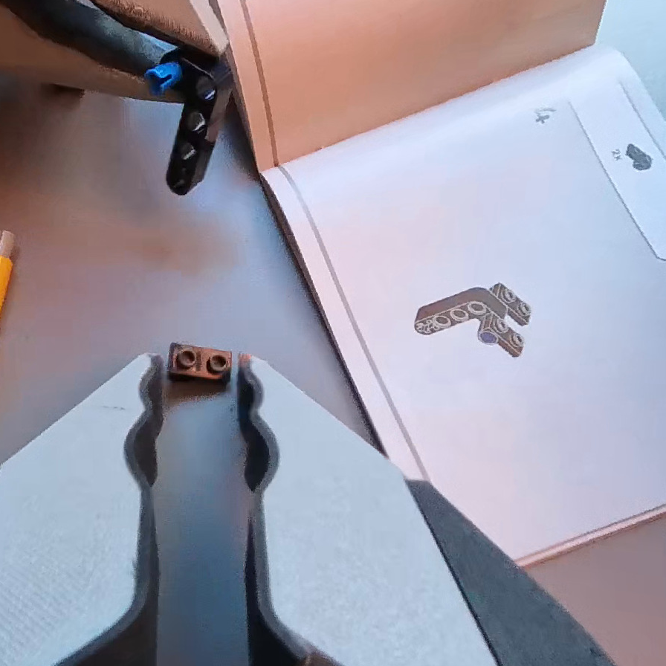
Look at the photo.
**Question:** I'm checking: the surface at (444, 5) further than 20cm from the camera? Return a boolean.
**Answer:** False

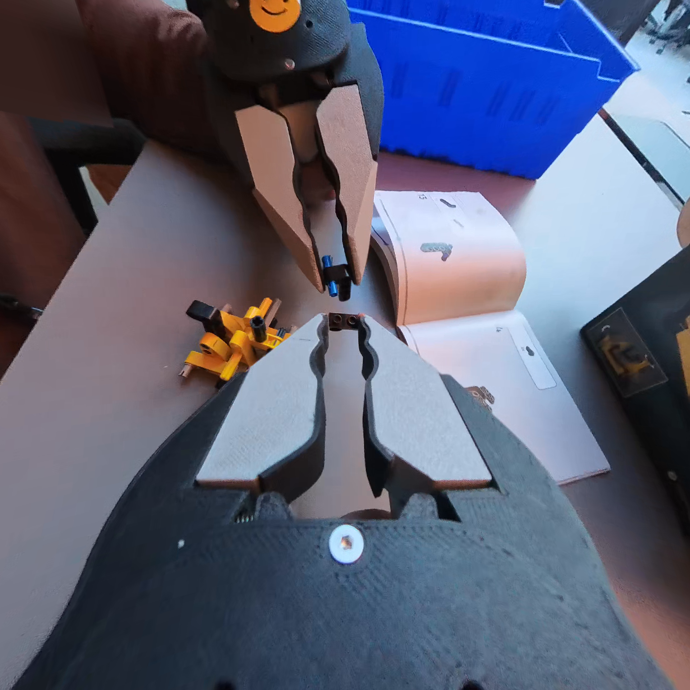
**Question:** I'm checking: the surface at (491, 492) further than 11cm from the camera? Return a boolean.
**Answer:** False

